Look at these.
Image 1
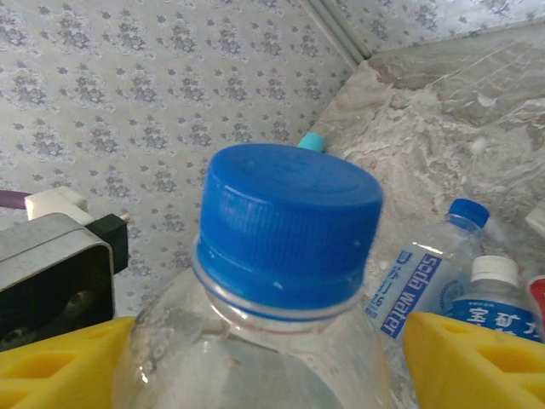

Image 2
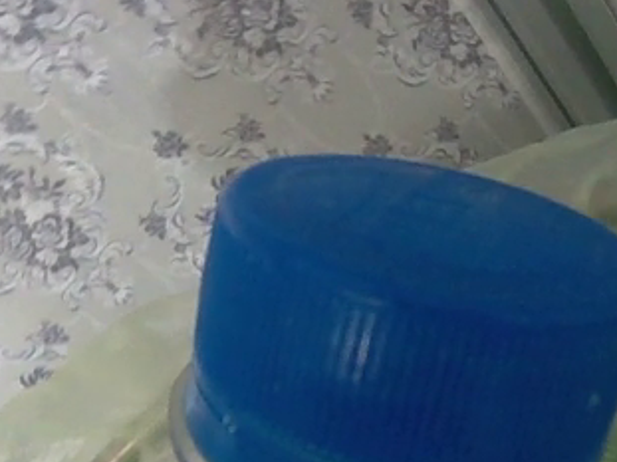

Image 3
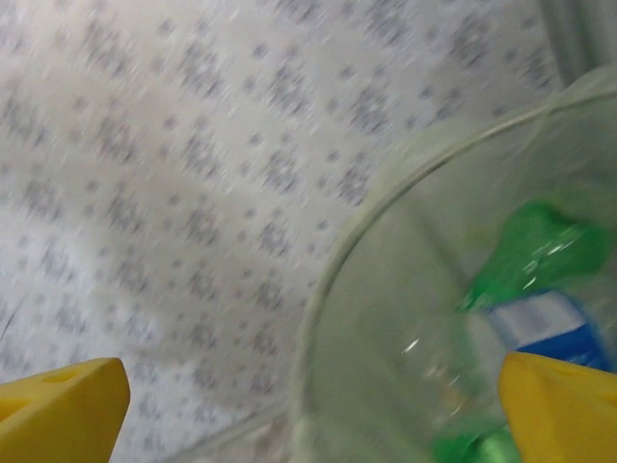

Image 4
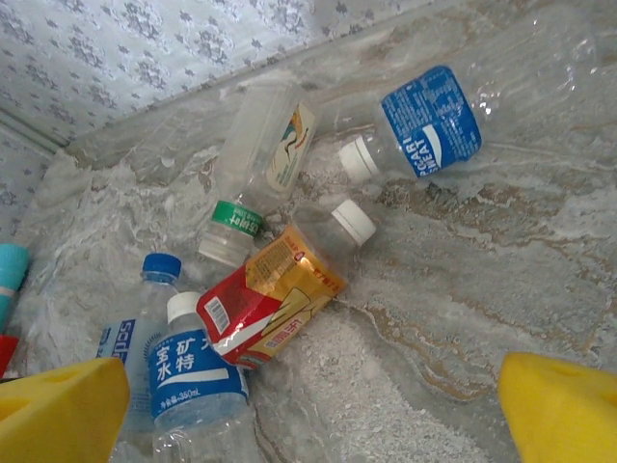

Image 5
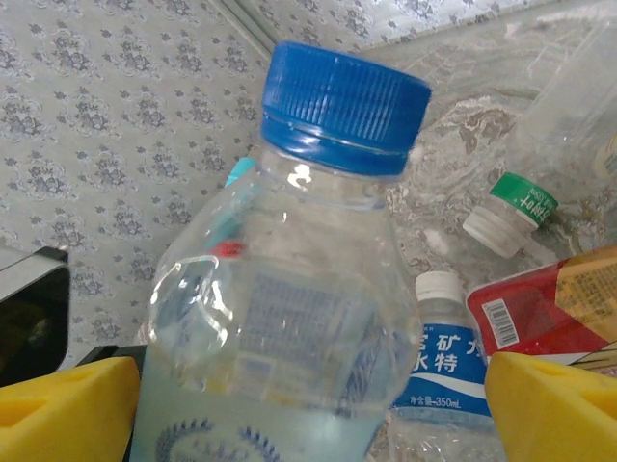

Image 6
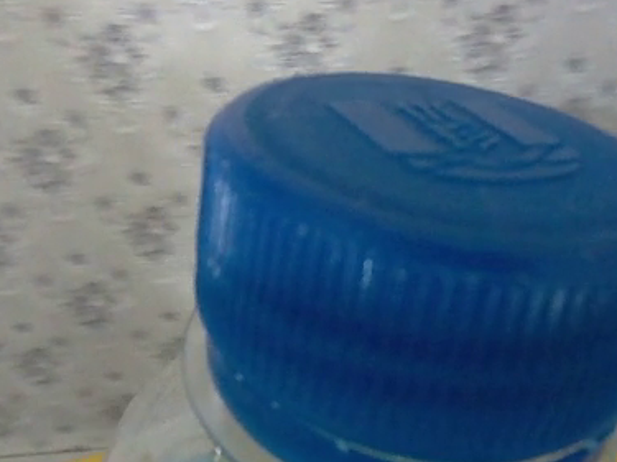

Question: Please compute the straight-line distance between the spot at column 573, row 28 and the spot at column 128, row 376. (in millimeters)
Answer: 436 mm.

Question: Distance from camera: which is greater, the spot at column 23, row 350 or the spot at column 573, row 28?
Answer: The spot at column 23, row 350.

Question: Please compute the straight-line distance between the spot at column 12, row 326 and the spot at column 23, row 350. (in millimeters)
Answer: 28 mm.

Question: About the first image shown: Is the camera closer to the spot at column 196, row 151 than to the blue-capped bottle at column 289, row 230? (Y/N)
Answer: N.

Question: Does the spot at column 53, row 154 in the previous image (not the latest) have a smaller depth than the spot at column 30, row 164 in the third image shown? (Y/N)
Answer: N.

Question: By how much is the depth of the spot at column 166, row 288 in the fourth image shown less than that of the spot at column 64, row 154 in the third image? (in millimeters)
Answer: 69 mm.

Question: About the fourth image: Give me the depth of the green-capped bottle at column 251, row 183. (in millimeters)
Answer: 302 mm.

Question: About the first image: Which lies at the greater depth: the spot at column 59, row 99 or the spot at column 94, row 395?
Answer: The spot at column 59, row 99.

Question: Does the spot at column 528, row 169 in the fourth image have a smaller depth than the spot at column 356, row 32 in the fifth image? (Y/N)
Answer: Y.

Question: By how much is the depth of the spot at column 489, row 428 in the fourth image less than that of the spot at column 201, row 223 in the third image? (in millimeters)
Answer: 244 mm.

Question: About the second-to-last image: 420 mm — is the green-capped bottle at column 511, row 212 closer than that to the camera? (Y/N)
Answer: Y.

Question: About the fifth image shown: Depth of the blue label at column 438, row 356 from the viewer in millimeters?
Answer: 206 mm.

